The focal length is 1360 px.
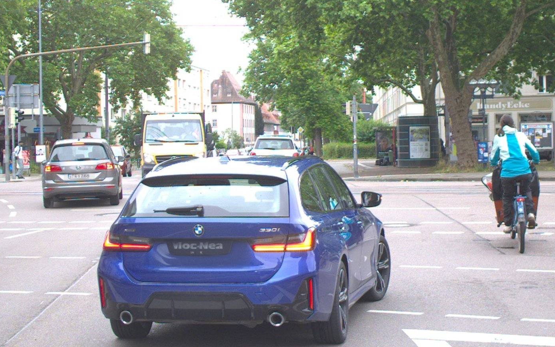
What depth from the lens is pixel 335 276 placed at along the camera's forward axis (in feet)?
32.0

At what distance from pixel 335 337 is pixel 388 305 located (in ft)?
10.1

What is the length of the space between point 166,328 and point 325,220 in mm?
1390

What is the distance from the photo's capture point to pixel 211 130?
142ft

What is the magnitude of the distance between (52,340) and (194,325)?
1823mm

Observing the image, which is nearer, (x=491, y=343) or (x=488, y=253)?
(x=491, y=343)

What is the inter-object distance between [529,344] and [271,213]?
2501mm

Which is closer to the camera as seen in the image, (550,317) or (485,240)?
(550,317)

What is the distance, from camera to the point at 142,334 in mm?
10174

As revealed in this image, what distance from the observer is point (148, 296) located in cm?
977

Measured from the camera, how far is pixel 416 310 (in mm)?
12752

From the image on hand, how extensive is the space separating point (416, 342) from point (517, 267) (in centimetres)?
592

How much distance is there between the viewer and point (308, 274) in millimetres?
9497

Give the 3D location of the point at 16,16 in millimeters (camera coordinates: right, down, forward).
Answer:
(-15309, -9114, 79448)

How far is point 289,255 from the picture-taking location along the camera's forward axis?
9.54 meters

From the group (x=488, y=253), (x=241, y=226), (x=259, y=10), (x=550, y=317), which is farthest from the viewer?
(x=259, y=10)

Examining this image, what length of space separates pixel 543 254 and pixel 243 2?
39.5 meters

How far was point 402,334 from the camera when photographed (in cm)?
1144

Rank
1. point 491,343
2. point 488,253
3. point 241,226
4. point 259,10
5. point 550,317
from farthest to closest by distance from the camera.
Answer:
point 259,10 > point 488,253 > point 550,317 > point 491,343 > point 241,226

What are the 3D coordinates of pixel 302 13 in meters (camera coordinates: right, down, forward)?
(1.24, -7.95, 68.07)

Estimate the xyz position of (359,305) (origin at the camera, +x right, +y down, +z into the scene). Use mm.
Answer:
(664, 1061, 11058)

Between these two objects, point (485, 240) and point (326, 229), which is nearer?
point (326, 229)

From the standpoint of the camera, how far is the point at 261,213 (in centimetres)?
955
